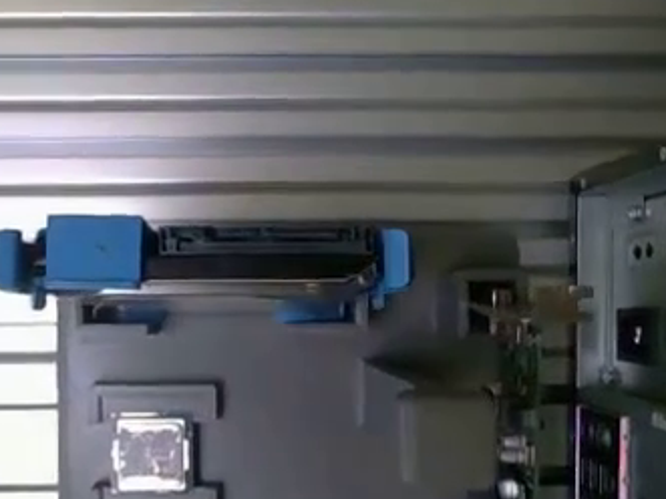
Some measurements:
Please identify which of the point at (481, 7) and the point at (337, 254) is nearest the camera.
the point at (337, 254)
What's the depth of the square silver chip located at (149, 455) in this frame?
about 34.4 centimetres
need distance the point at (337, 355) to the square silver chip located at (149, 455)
about 9.7 centimetres
